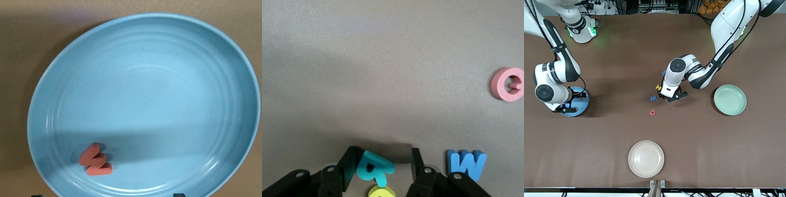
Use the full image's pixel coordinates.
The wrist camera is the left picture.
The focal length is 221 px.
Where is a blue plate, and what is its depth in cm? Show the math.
Location: (213, 93)
Edge pixels: (33, 161), (253, 71)
Size in the image = √((253 − 33)² + (161 − 71)²) = 238 px
True size ≈ 19.1 cm
Distance = focal length × true size / size in the image = 221 × 19.1 / 238 = 17.7 cm
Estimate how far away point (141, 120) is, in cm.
20.1
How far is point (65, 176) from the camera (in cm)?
20.6
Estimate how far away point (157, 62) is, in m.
0.18
